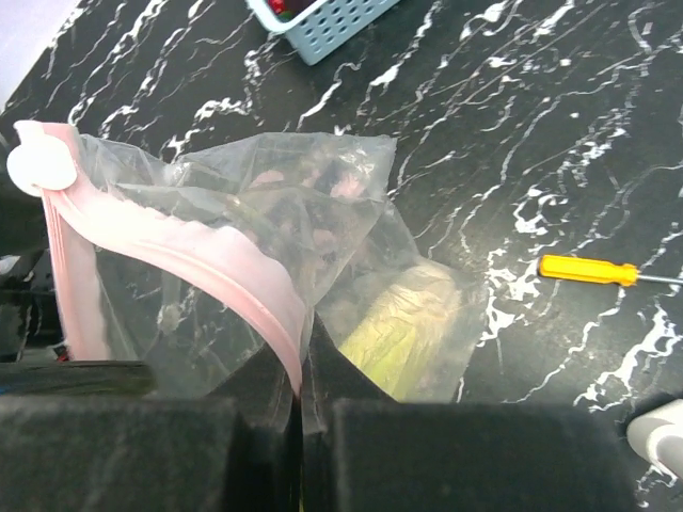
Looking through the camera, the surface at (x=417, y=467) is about 3.1 centimetres away.
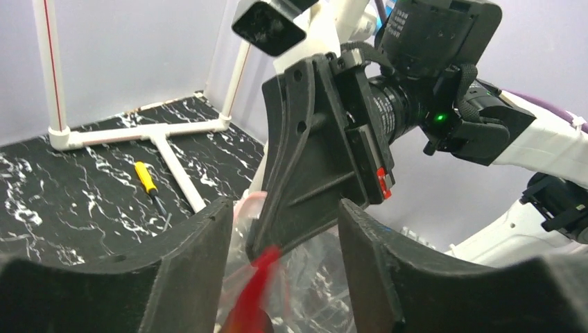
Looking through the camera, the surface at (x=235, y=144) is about 82.8 centimetres away.
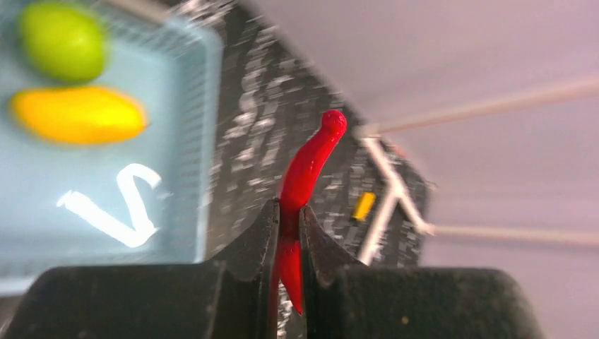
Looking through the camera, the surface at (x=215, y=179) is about 45.5 centimetres away.
